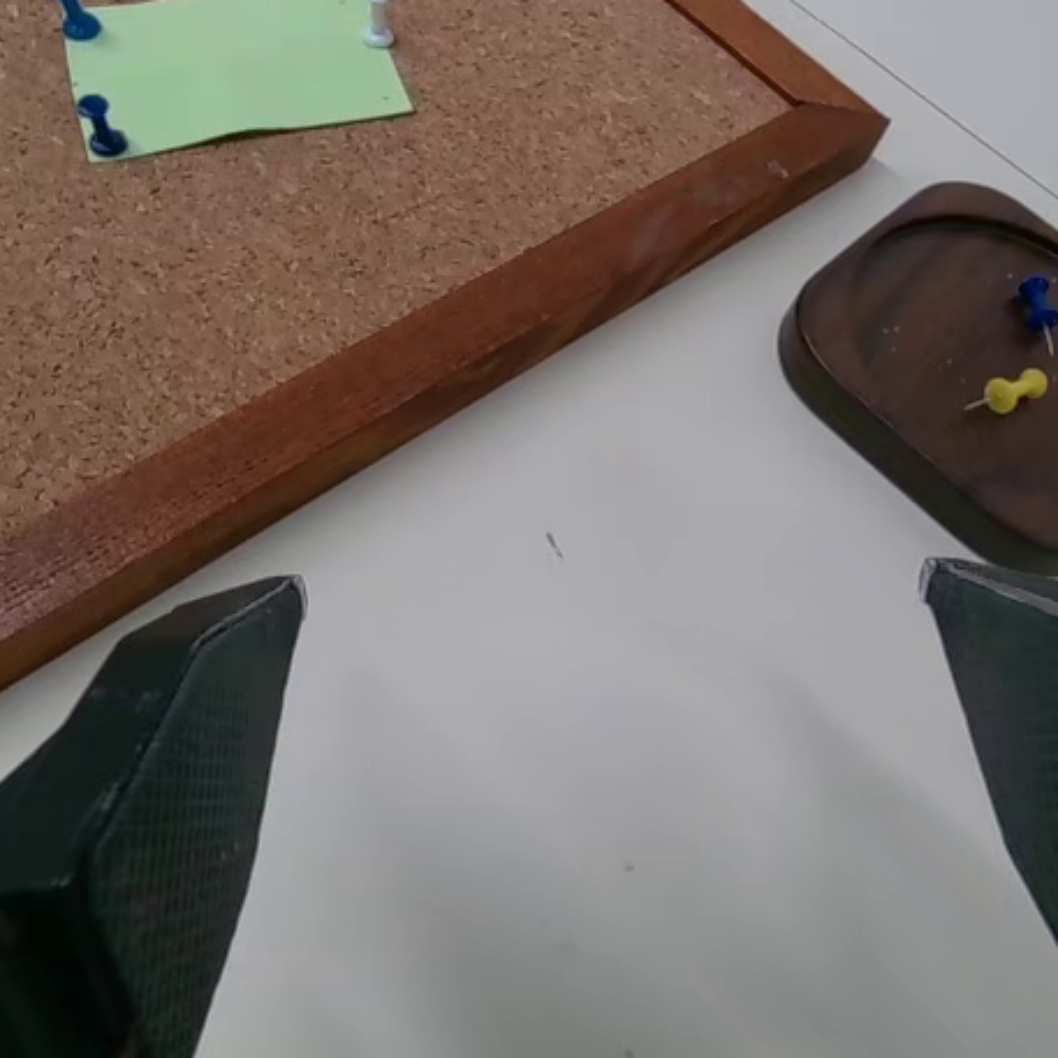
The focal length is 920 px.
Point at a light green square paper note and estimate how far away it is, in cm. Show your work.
Pixel: (188, 68)
Opposite edges: (72, 89), (364, 42)
Size in the image = √((364 − 72)² + (89 − 42)²) = 296 px
True size ≈ 7.1 cm
Depth = focal length × true size ÷ size in the image = 920 × 7.1 ÷ 296 = 22.1 cm
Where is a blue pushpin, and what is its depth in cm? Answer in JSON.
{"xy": [82, 26], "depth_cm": 21.5}
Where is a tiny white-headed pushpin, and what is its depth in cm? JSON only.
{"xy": [380, 33], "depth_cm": 23.0}
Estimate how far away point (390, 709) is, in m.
0.165
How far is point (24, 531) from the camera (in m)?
0.159
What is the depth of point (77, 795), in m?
0.061
